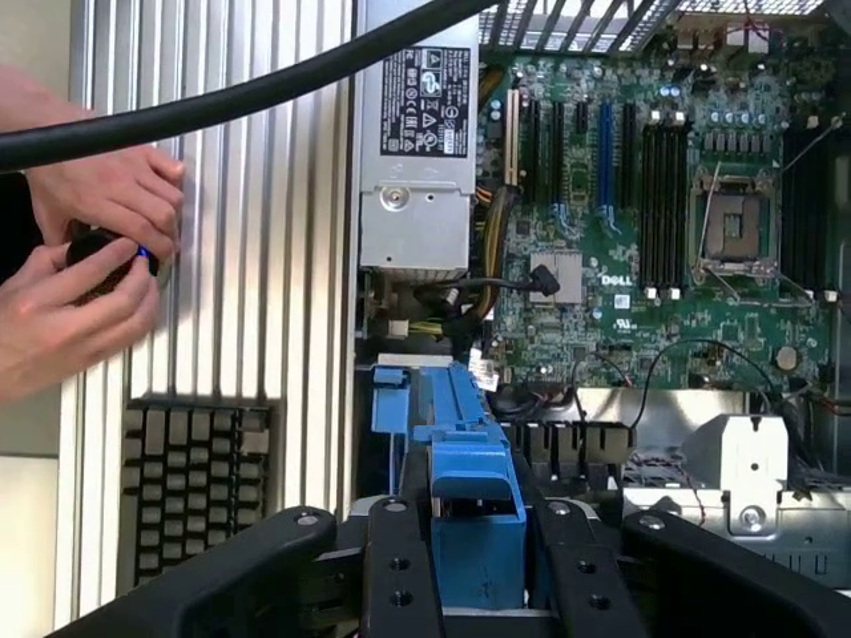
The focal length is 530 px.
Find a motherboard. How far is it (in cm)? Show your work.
Pixel: (678, 219)
Opposite edges: (655, 355), (661, 56)
Apparent size = √((661 − 655)² + (355 − 56)²) = 299 px
Real size ≈ 26.1 cm
Depth = focal length × real size ÷ apparent size = 530 × 26.1 ÷ 299 = 46.3 cm
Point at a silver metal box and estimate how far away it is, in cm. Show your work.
Pixel: (415, 106)
Opposite edges: (361, 148), (475, 150)
Apparent size = √((475 − 361)² + (150 − 148)²) = 114 px
Real size ≈ 6.6 cm
Depth = focal length × real size ÷ apparent size = 530 × 6.6 ÷ 114 = 30.7 cm
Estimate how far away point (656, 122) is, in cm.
43.7
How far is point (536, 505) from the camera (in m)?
0.11
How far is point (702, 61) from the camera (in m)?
0.45
